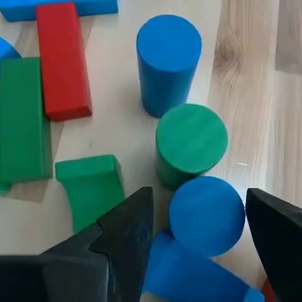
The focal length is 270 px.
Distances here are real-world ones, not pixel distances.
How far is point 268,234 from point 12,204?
0.474ft

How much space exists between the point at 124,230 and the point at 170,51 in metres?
0.083

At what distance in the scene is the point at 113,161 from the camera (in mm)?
141

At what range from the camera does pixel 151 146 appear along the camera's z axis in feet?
0.562

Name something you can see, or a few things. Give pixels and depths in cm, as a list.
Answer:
- upright green cylinder (192, 143): 11.0 cm
- upright blue cylinder (207, 216): 10.1 cm
- red bar (63, 71): 17.0 cm
- green arch block (92, 189): 14.9 cm

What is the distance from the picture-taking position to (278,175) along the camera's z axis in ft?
0.535

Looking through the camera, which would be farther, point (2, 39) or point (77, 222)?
point (2, 39)

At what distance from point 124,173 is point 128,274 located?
0.098 meters

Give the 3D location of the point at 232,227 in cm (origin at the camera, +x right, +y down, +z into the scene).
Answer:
(3.1, 2.9, 9.9)

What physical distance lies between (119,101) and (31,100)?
0.168ft

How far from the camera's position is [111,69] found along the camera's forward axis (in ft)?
0.609

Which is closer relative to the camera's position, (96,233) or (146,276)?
(96,233)

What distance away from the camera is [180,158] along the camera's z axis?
0.108 meters

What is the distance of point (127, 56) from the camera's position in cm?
18.8

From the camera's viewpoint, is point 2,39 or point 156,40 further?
point 2,39

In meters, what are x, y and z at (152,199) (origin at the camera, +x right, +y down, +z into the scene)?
(0.001, 0.018, 0.102)

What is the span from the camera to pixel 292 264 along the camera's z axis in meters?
0.068

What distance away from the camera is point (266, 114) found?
173 millimetres
